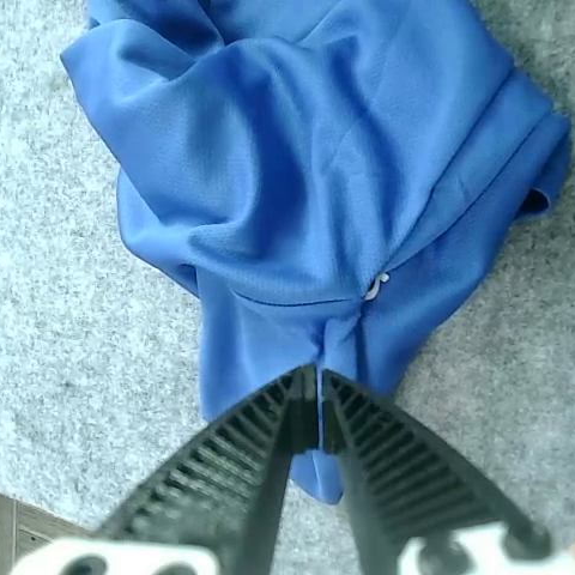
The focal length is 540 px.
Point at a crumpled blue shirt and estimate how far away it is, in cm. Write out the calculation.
Location: (327, 180)
Edges: (117, 210), (549, 210)
Apparent size = 549 - 117 = 432 px
Actual size: about 16.2 cm
Depth = focal length * actual size / apparent size = 540 * 16.2 / 432 = 20.2 cm
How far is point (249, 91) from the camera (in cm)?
19.2
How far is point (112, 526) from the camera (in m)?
0.08
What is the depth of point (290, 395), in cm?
11.9
